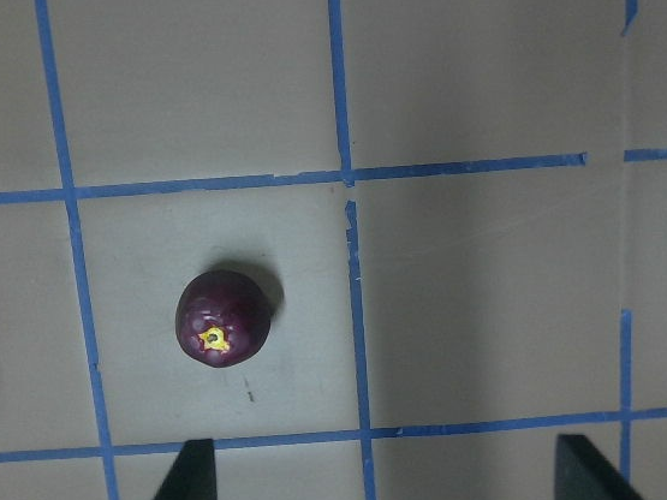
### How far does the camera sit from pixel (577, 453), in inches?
5.2 inches

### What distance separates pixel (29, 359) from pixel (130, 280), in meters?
0.120 meters

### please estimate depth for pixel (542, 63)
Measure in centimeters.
45.9 centimeters

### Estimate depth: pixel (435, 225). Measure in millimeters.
481 millimeters

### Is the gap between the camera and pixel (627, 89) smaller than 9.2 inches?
no

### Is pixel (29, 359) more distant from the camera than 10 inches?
yes

